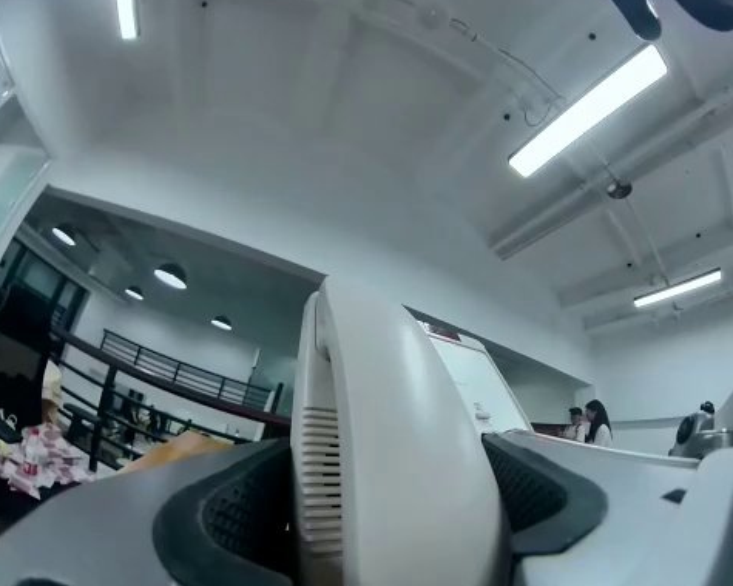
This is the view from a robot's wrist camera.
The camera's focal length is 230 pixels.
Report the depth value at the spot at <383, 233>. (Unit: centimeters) 237.8cm
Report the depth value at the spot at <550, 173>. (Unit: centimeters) 198.5cm
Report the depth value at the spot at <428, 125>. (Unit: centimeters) 215.4cm
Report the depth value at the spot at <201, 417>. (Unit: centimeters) 563.0cm
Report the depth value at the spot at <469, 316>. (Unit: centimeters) 237.3cm
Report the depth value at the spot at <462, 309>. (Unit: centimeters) 237.7cm
